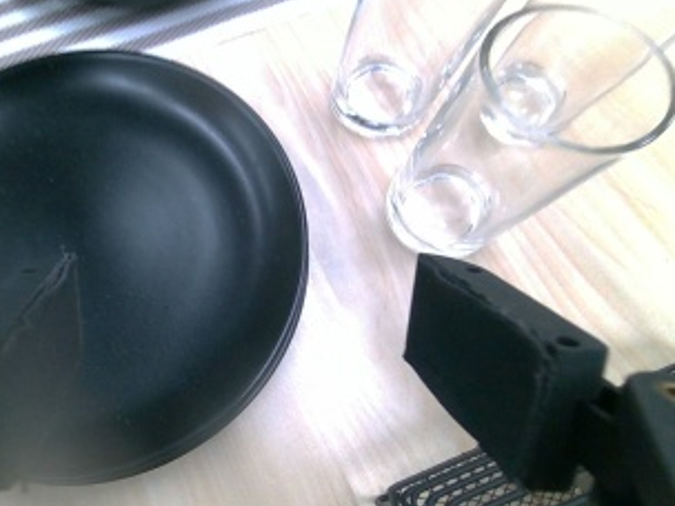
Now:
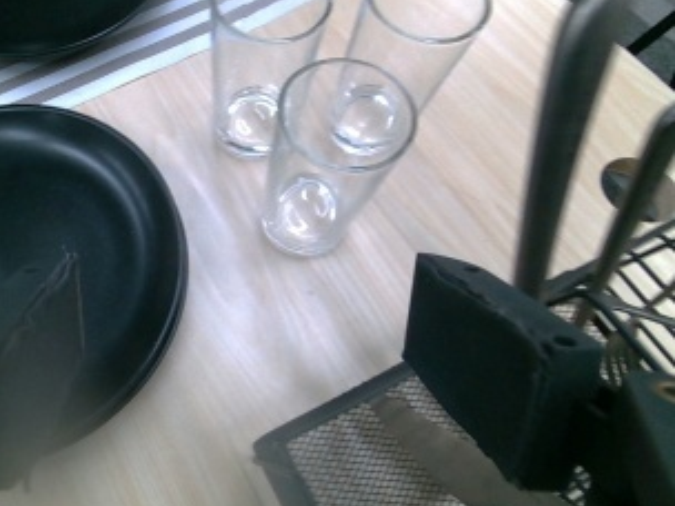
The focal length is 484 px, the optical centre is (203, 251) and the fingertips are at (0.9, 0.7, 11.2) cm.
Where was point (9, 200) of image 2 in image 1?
[93, 162]
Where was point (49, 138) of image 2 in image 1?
[145, 92]
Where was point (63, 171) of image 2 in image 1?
[159, 133]
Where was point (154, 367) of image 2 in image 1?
[267, 376]
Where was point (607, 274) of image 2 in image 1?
out of view
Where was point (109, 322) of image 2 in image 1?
[208, 316]
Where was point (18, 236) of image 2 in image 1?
[102, 205]
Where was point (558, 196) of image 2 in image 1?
out of view
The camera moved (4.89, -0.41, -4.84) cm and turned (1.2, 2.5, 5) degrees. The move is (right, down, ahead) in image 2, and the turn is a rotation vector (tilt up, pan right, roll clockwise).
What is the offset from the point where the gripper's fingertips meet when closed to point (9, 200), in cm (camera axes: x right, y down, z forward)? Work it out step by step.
Same point in image 1: (93, 162)
Lens distortion: small
Without the rotation = (93, 162) rotated by (-1.2, -2.5, -5) degrees = (64, 182)
Shift in x = 64 − 9 = 55 px
Pixels from centre = 64 − 203 = -139 px
Depth = (focal length × move right − pixels from centre × move ahead) ÷ shift = (484 × 4.89 − (-139) × (-4.84)) ÷ 55 = (2366.76 − 672.76) ÷ 55 = 1694 ÷ 55 = 30.8 cm
Right of the camera = (x − centre x) × depth ÷ focal length = (9 − 203) × 30.8 ÷ 484 = -12.3 cm
Down from the camera = (y − centre y) × depth ÷ focal length = (200 − 251) × 30.8 ÷ 484 = -3.2 cm
Offset = (right, down, depth) − fingertips = (-12.3, -3.2, 30.8) − (0.9, 0.7, 11.2) = (-13.2, -3.9, 19.6) cm
Would closing now pinch that exact spot? no
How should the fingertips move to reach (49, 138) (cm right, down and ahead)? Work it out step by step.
Same point in image 1: (145, 92)
Lens distortion: small
Without the rotation = (145, 92) rotated by (-1.2, -2.5, -5) degrees = (111, 109)
Shift in x = 111 − 49 = 62 px
Pixels from centre = 111 − 203 = -92 px
Depth = (focal length × move right − pixels from centre × move ahead) ÷ shift = (484 × 4.89 − (-92) × (-4.84)) ÷ 62 = (2366.76 − 445.28) ÷ 62 = 1921.48 ÷ 62 = 31.0 cm
Right of the camera = (x − centre x) × depth ÷ focal length = (49 − 203) × 31.0 ÷ 484 = -9.9 cm
Down from the camera = (y − centre y) × depth ÷ focal length = (138 − 251) × 31.0 ÷ 484 = -7.2 cm
Offset = (right, down, depth) − fingertips = (-9.9, -7.2, 31.0) − (0.9, 0.7, 11.2) = (-10.8, -7.9, 19.8) cm
Would closing now pinch that exact spot? no
